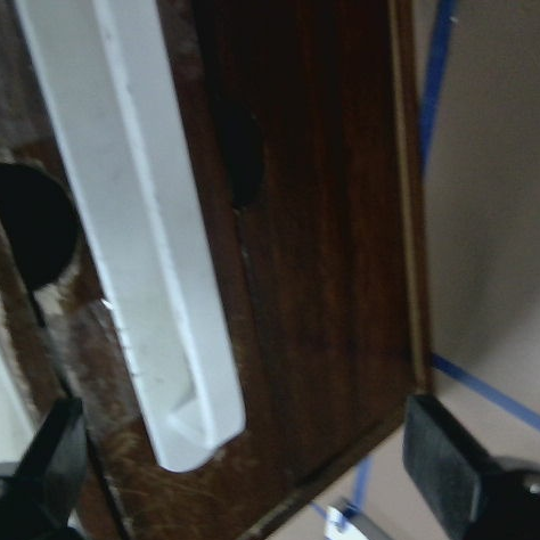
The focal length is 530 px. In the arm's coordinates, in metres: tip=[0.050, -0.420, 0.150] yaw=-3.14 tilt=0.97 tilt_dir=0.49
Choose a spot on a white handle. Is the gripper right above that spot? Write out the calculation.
White handle: pixel (179, 384)
Spot straight below the gripper: (516, 232)
Error right in the image ≈ -0.030 m
Error up in the image ≈ -0.016 m
Image right, in the arm's axes = (cos(yaw), sin(yaw)) = (cos(-3.14), sin(-3.14)) = (-1.000, -0.002)
Image up, in the arm's axes = (-sin(yaw), cos(yaw)) = (0.002, -1.000)
Move = error right × image right + error up × image up = -0.030 × (-1.000, -0.002) + (-0.016) × (0.002, -1.000) = (0.030, 0.016) m
Goal = tip + move = (0.050, -0.420) + (0.030, 0.016) = (0.080, -0.404) m
Length of the move = √(0.030² + 0.016²) = 0.034 m
Lined up (within 0.02 m)? 0.034 ≥ 0.02, so no
